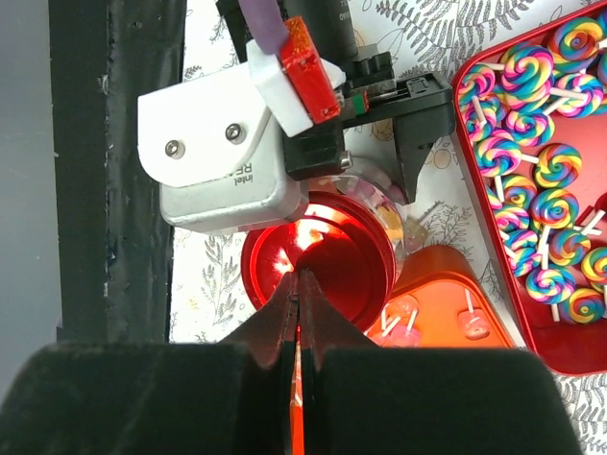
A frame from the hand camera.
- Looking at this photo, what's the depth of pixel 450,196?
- Depth: 10.1in.
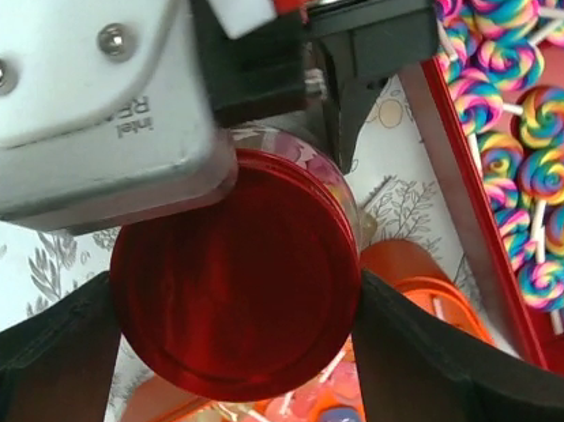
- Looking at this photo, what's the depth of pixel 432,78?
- Depth: 7.6in.
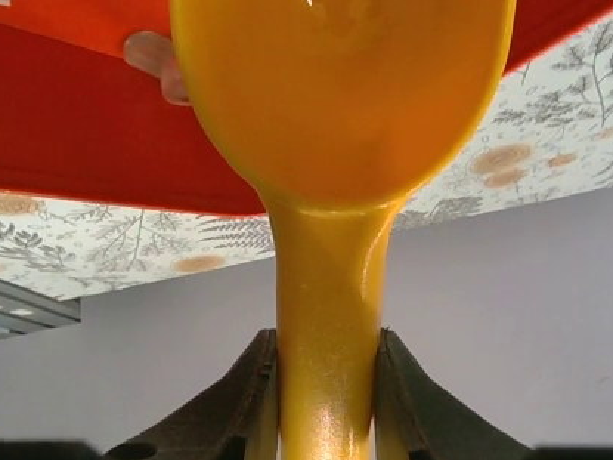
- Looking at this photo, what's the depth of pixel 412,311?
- Depth: 19.6in.
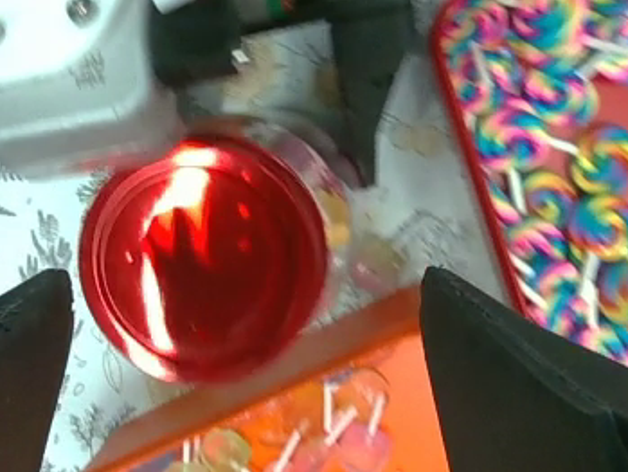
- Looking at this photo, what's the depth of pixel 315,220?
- Depth: 6.9in.
